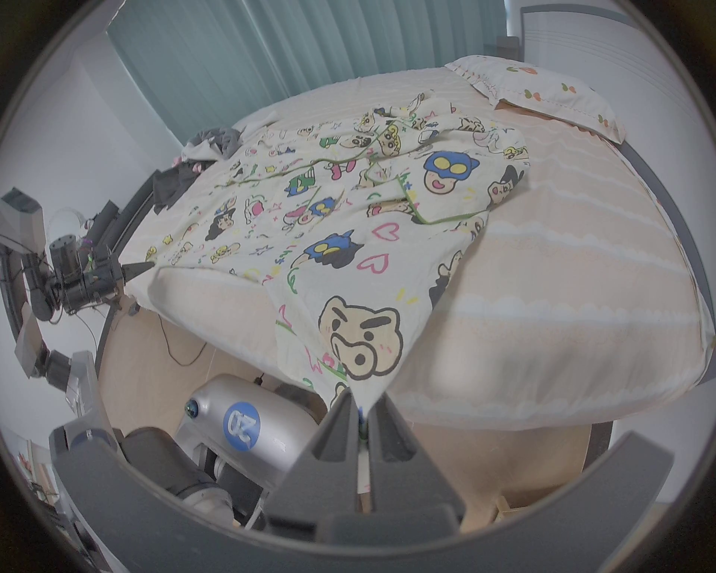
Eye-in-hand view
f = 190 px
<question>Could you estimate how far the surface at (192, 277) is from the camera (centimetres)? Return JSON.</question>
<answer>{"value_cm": 23.8}</answer>
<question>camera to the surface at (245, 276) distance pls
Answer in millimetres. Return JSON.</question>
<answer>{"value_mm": 191}</answer>
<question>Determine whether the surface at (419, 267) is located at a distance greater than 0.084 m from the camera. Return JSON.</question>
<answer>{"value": true}</answer>
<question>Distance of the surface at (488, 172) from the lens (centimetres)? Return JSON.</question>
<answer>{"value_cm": 14.5}</answer>
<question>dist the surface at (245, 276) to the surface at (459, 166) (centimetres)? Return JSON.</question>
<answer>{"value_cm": 24.4}</answer>
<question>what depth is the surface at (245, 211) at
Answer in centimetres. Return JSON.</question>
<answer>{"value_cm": 26.4}</answer>
